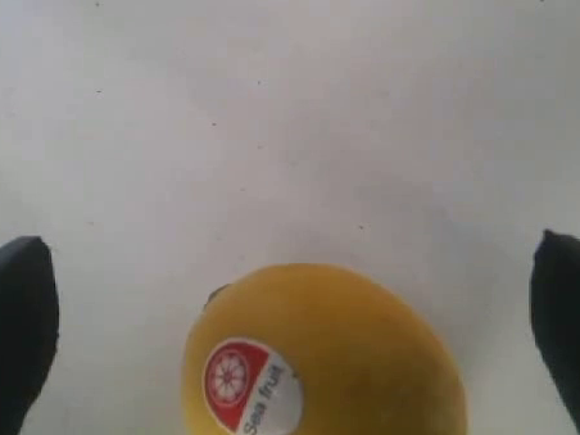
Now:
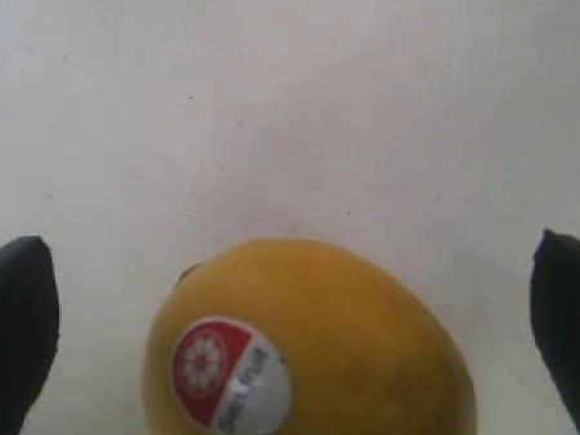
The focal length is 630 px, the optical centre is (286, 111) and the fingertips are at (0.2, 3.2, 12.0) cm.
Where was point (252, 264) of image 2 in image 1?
[269, 291]
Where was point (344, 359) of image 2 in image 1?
[347, 373]
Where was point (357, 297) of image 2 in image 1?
[360, 317]
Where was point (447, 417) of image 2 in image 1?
[436, 422]
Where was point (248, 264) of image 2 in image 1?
[266, 291]
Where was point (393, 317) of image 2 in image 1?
[392, 335]
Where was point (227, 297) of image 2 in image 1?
[248, 320]
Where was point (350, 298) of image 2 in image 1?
[354, 319]
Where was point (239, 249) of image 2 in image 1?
[258, 275]
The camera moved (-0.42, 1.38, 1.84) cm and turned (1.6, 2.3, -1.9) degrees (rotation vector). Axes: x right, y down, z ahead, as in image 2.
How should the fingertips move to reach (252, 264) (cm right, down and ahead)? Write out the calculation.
Match in image 1: (269, 291)
Lens distortion: small
Without the rotation = (269, 291) rotated by (-1.6, -2.3, 1.9) degrees = (237, 309)
Parallax in y = 309 - 264 = 45 px
Pixels from centre = 309 - 111 = 198 px
Depth = (focal length * move down - pixels from centre * move ahead) / parallax = (630 * 1.38 - 198 * 1.84) / 45 = (869.4 - 364.32) / 45 = 505.08 / 45 = 11.2 cm
Right of the camera = (x - centre x) * depth / focal length = (252 - 286) * 11.2 / 630 = -0.6 cm
Down from the camera = (y - centre y) * depth / focal length = (264 - 111) * 11.2 / 630 = 2.7 cm
Offset = (right, down, depth) - fingertips = (-0.6, 2.7, 11.2) - (0.2, 3.2, 12.0) = (-0.8, -0.5, -0.8) cm
Would closing now pinch that exact spot? yes
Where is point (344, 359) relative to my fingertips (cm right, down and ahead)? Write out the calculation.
Match in image 1: (347, 373)
Lens distortion: small
Without the rotation = (347, 373) rotated by (-1.6, -2.3, 1.9) degrees = (313, 395)
Parallax in y = 395 - 359 = 36 px
Pixels from centre = 395 - 111 = 284 px
Depth = (focal length * move down - pixels from centre * move ahead) / parallax = (630 * 1.38 - 284 * 1.84) / 36 = (869.4 - 522.56) / 36 = 346.84 / 36 = 9.6 cm
Right of the camera = (x - centre x) * depth / focal length = (344 - 286) * 9.6 / 630 = 0.9 cm
Down from the camera = (y - centre y) * depth / focal length = (359 - 111) * 9.6 / 630 = 3.8 cm
Offset = (right, down, depth) - fingertips = (0.9, 3.8, 9.6) - (0.2, 3.2, 12.0) = (0.7, 0.6, -2.4) cm
Would closing now pinch that exact spot? yes
